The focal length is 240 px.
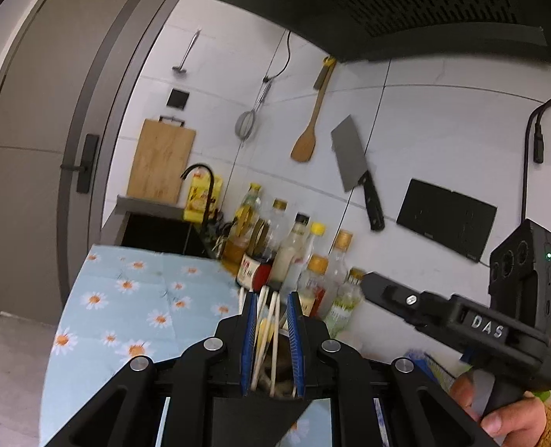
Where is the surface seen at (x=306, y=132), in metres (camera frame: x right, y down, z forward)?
(0.092, -0.271, 0.672)

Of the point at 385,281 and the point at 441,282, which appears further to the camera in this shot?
the point at 441,282

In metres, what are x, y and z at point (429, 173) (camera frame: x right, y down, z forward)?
(0.270, -0.092, 0.353)

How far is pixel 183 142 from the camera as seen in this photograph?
1011mm

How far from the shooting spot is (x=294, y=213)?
0.669m

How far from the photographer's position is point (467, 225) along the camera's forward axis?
27.9 centimetres

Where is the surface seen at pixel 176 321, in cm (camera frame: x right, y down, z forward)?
(-19.3, 18.9, 41.1)

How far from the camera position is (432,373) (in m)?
0.247

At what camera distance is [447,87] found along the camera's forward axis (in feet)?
1.044

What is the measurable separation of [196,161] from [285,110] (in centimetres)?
50.4

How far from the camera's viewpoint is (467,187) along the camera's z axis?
288 mm

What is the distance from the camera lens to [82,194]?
34.21 inches

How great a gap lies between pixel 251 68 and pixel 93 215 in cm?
107.0

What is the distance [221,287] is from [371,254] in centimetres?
38.6

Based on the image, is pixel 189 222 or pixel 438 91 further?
pixel 189 222

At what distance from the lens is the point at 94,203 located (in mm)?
909

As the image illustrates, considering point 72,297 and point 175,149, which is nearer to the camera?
point 72,297

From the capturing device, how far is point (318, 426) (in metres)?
0.260

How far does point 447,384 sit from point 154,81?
4.443 ft

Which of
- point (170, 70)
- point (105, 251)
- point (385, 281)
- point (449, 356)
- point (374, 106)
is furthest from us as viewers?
point (170, 70)

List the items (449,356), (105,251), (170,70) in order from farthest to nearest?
(170,70) > (105,251) > (449,356)

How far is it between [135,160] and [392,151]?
3.308 feet

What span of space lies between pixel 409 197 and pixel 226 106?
0.977m
